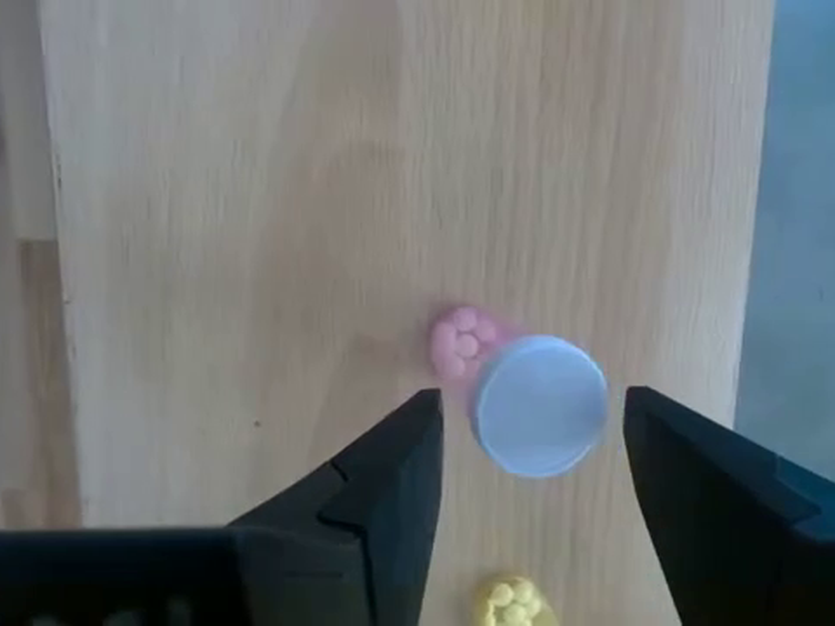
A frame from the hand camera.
Find the gripper displacement, left-right and up-down in the camera view, that aligns it with the white cap @ column 538, row 397. Answer in a sentence. Lining the jaws up with the white cap @ column 538, row 397 requires a translation of 0.1 cm to the left and 0.4 cm up.
What is the distance between the camera and the white cap @ column 538, row 397? Answer in a sentence. The white cap @ column 538, row 397 has a depth from the camera of 10.5 cm.
